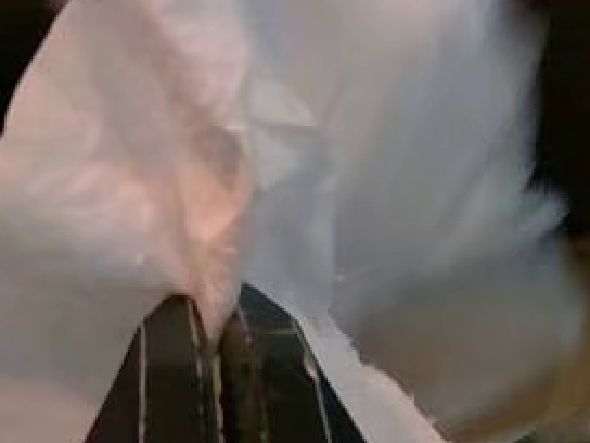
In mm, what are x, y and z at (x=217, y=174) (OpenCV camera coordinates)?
(-9, -5, 99)

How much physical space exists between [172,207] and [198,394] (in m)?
0.029

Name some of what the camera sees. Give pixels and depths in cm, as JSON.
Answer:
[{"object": "crumpled white tissue", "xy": [267, 122], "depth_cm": 10.1}]

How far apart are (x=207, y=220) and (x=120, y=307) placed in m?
0.018

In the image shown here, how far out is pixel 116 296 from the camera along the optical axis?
0.107 metres

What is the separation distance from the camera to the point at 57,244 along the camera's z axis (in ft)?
0.354

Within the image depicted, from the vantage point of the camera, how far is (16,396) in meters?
0.122

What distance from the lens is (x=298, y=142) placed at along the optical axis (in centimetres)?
10.4

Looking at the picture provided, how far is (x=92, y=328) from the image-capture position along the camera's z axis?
0.112 meters

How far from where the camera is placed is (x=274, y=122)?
10.1cm

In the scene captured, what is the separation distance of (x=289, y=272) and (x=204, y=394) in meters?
0.025

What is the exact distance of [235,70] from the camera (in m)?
0.100

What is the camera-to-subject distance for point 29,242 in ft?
0.360

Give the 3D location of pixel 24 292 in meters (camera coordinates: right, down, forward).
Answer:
(-0.036, 0.009, 0.114)
